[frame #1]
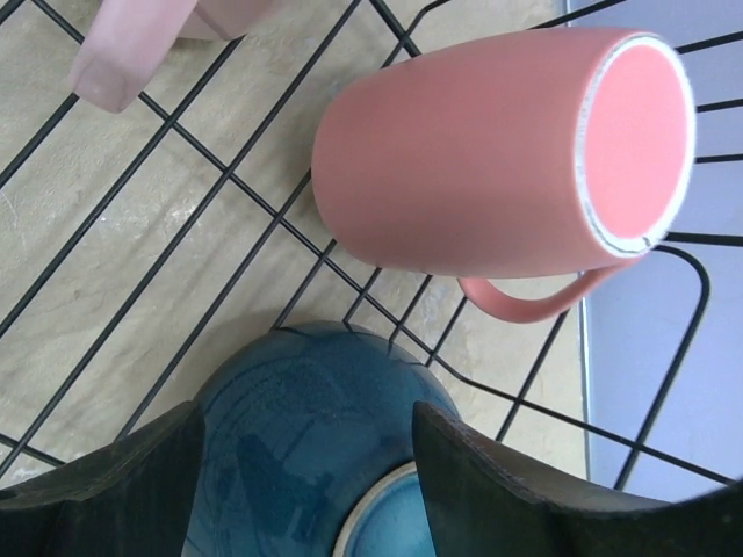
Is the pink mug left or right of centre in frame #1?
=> Right.
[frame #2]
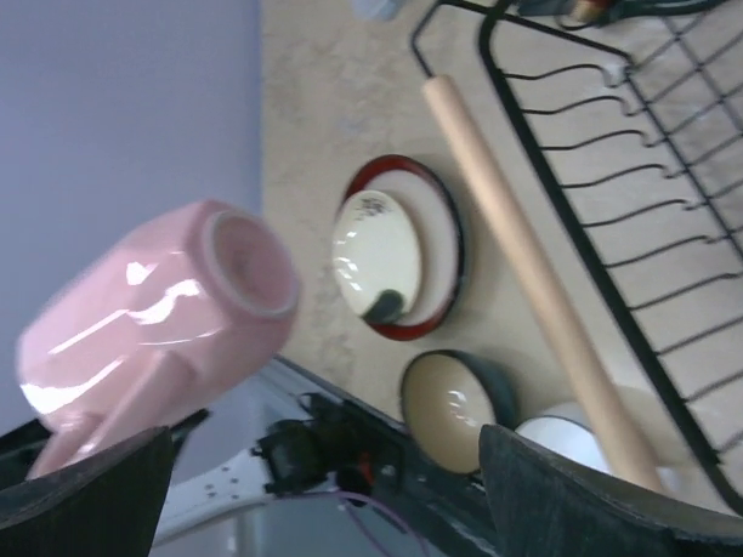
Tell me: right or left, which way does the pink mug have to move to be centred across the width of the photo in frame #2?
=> Right.
